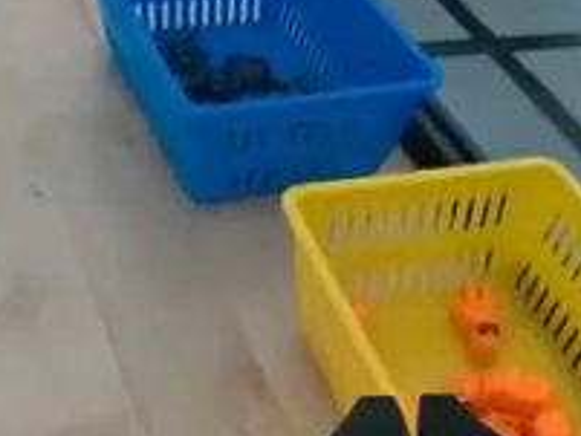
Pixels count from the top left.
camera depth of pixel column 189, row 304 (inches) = 14
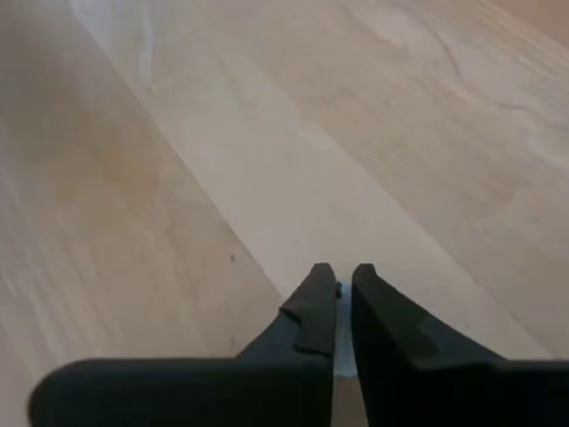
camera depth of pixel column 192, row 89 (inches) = 5
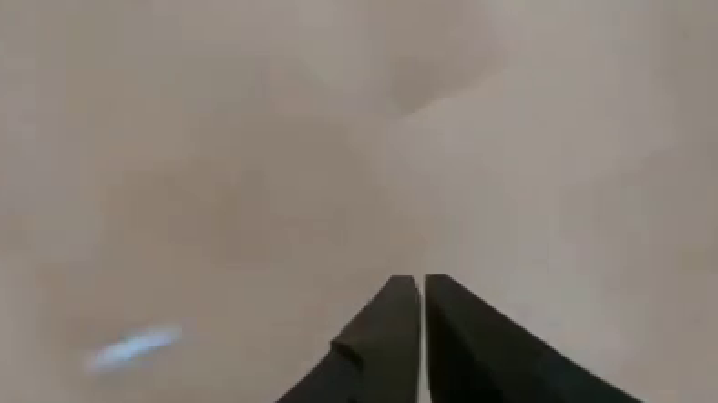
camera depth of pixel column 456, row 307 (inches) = 4
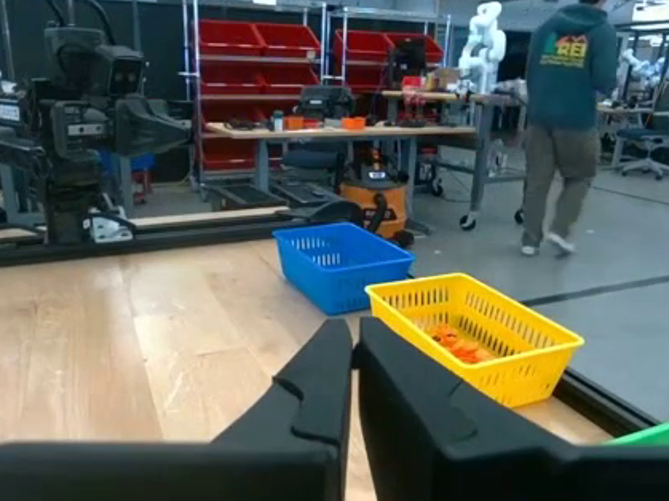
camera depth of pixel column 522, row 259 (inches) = 113
